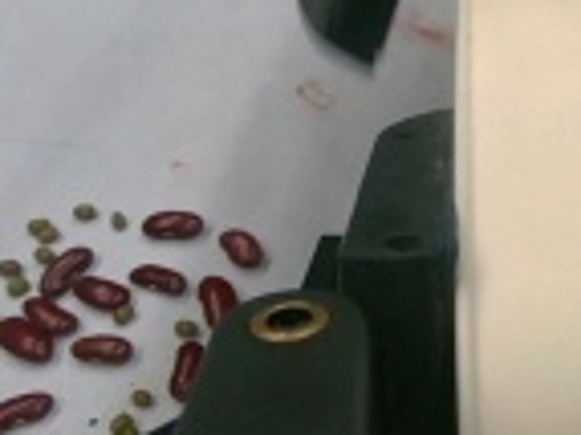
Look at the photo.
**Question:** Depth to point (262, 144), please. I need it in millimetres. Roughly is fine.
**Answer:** 272

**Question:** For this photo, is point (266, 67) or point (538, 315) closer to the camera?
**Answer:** point (538, 315)

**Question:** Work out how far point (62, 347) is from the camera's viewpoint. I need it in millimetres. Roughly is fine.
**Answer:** 239

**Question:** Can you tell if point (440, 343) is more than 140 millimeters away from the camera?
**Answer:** No.

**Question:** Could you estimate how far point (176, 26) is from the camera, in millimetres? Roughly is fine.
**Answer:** 315

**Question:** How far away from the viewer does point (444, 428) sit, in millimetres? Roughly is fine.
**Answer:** 84

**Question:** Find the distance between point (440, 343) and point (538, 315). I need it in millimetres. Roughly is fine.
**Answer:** 10

